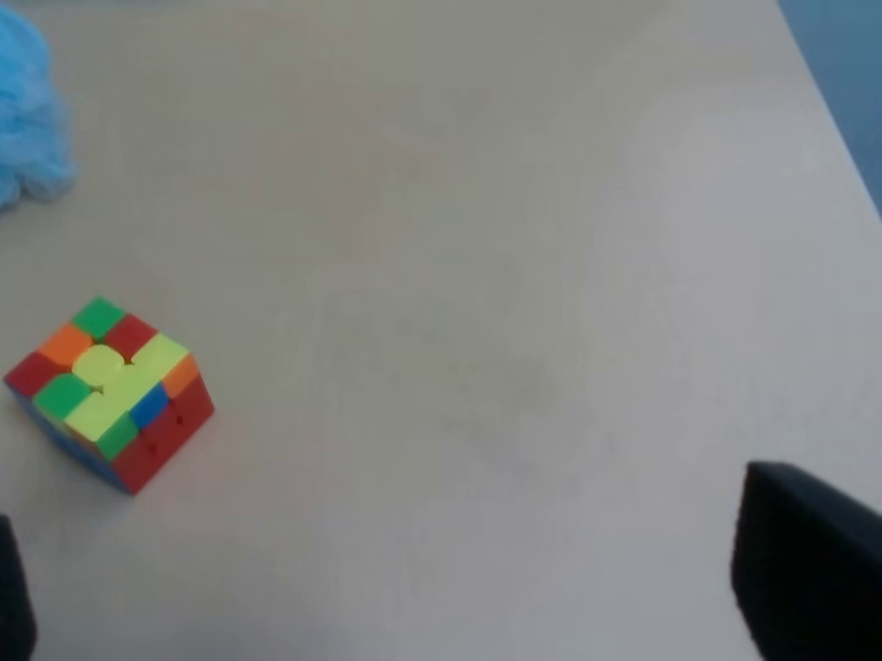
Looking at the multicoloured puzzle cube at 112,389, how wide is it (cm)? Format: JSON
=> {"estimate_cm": 7.3}
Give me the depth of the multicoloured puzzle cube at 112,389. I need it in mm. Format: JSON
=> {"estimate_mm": 349}
